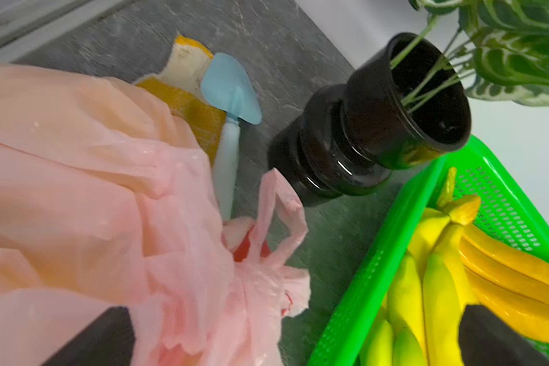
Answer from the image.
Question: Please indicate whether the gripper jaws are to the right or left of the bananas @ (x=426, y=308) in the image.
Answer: left

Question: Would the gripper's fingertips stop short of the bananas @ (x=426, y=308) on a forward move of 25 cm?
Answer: no

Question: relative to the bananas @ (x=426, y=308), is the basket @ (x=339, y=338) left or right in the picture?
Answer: left

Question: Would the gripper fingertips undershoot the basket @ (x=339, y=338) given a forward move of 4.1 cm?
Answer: yes

